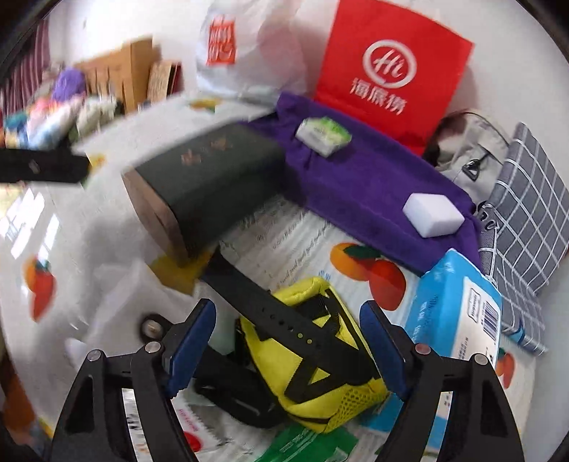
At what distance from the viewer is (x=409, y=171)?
1.020ft

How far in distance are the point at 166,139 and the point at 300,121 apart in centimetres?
20.0

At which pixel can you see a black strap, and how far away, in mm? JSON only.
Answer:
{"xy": [272, 309], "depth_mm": 123}

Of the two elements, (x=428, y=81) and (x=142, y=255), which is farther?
(x=428, y=81)

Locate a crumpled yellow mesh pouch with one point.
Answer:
(312, 352)

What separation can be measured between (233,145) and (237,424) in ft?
0.683

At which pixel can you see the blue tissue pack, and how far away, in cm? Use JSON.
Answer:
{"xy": [453, 312], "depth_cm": 11.6}

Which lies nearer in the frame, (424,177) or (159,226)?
(159,226)

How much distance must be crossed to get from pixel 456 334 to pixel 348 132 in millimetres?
326

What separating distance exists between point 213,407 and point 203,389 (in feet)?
0.076

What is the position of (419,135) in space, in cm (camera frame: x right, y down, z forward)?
(22.4, -16.5, 30.0)

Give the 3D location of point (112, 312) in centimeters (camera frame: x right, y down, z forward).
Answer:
(-10.2, 4.6, 9.6)

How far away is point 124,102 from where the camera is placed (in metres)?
0.678

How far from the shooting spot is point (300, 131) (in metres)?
0.279

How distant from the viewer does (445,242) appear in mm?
229

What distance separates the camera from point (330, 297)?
0.489 ft

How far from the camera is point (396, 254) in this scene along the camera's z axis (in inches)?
7.64

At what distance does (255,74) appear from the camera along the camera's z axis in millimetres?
317

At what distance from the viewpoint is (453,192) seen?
0.919 ft

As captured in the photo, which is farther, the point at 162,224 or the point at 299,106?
the point at 299,106
